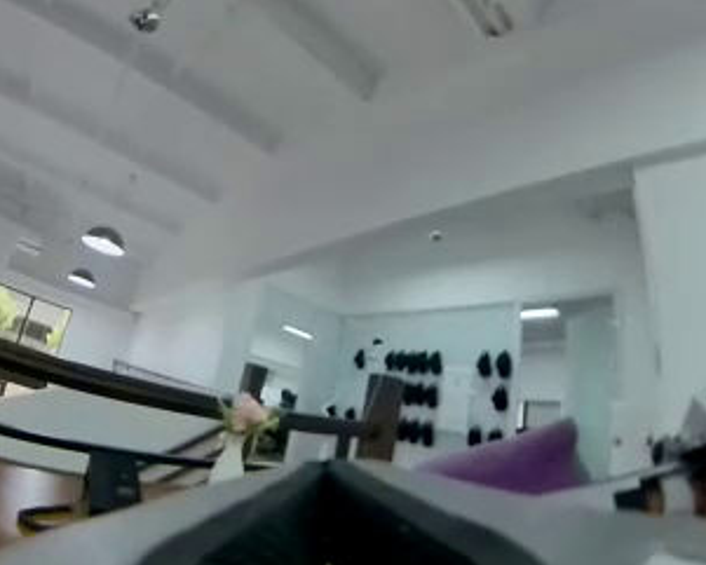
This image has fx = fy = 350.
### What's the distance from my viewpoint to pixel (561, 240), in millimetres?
4181 millimetres

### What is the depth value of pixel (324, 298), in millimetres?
5710 millimetres

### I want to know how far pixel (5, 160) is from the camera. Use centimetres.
394.5 centimetres

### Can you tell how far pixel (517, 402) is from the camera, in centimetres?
402.6 centimetres

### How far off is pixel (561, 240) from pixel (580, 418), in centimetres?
217.9 centimetres

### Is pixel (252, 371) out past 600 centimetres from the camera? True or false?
false

